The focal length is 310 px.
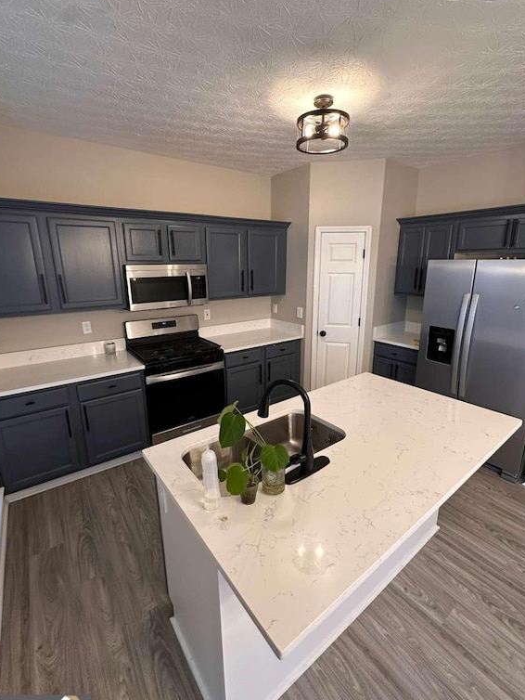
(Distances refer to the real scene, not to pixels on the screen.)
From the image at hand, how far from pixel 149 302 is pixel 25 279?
3.04ft

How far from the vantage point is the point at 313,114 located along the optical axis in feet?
5.58

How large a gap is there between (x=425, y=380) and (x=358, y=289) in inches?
45.9

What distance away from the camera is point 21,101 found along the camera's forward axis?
1.98 meters

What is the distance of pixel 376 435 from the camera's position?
152cm

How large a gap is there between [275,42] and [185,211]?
208 centimetres

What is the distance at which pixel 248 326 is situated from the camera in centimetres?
399

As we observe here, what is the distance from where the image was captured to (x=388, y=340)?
3.43 metres

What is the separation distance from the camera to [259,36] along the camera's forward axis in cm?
137

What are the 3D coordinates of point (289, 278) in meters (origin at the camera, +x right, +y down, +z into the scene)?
(0.34, -0.89, 3.77)

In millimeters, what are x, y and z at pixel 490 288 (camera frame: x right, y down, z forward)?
(1839, -503, 2450)

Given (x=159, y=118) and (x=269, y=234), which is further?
(x=269, y=234)

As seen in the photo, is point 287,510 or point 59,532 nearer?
point 287,510

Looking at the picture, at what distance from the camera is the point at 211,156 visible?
304cm

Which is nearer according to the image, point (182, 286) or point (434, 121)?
point (434, 121)

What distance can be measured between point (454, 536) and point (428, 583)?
448 millimetres

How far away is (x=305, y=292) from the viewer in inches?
141

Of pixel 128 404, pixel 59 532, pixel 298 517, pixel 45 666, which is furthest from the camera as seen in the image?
pixel 128 404

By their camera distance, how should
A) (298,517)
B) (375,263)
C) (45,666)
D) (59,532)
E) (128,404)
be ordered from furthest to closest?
1. (375,263)
2. (128,404)
3. (59,532)
4. (45,666)
5. (298,517)

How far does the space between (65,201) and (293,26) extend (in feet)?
7.51

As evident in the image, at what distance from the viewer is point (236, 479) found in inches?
40.7

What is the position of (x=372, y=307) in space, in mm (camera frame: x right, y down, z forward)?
(1229, -478, 3419)

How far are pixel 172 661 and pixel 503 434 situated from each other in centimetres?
186
